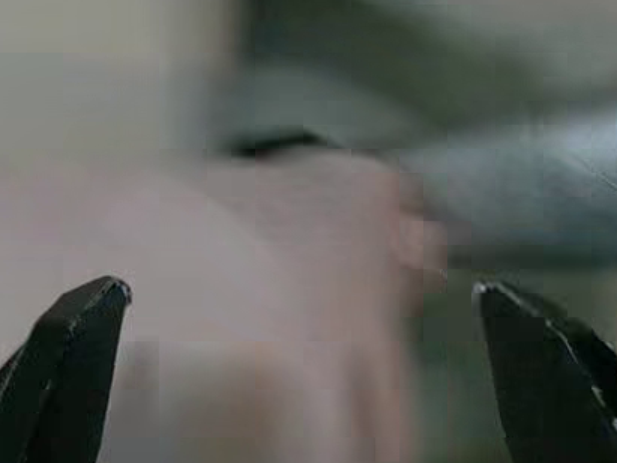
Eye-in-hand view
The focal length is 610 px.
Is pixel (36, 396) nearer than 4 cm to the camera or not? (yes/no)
No.

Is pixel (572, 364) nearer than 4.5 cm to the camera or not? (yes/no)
No.

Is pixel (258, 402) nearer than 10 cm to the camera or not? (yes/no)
No.

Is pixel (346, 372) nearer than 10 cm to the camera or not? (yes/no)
No.

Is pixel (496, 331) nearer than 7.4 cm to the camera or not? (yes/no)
No.

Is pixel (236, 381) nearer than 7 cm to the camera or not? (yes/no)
No.

